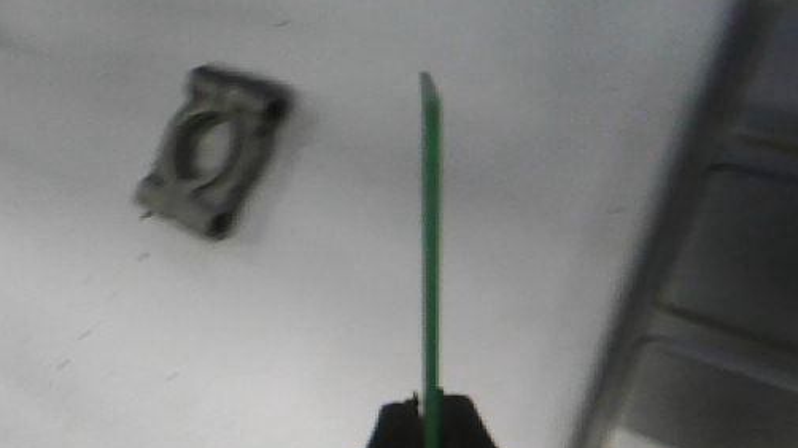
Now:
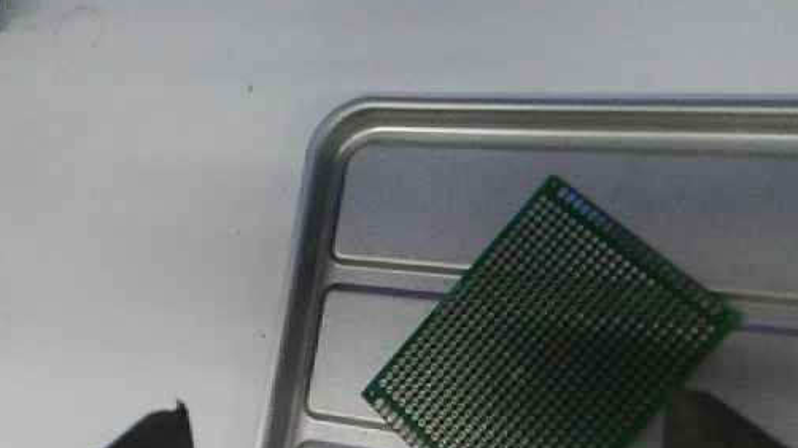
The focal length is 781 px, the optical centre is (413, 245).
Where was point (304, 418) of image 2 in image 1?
[650, 310]
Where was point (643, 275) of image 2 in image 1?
out of view
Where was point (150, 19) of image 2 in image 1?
out of view
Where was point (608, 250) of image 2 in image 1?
out of view
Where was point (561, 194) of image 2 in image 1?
out of view
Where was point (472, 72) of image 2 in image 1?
out of view
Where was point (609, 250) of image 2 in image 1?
out of view
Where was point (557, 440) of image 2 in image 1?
out of view
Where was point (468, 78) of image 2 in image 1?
out of view
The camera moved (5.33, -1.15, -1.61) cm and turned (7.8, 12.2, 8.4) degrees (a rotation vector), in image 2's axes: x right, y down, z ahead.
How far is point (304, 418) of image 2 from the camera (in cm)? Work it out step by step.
In image 1: (650, 310)
Lens distortion: small
Without the rotation = (650, 310) rotated by (-7.8, -12.2, -8.4) degrees = (494, 391)
Shift in x = 494 - 304 = 190 px
Pixels from centre = 494 - 413 = 81 px
Depth = (focal length × move right - pixels from centre × move ahead) / shift = (781 × 5.33 - 81 × (-1.61)) / 190 = (4162.73 - (-130.41)) / 190 = 4293.14 / 190 = 22.6 cm
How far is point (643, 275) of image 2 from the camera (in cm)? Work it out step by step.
In image 1: out of view, so can't triangulate
Estimated depth ≈ 20.2 cm
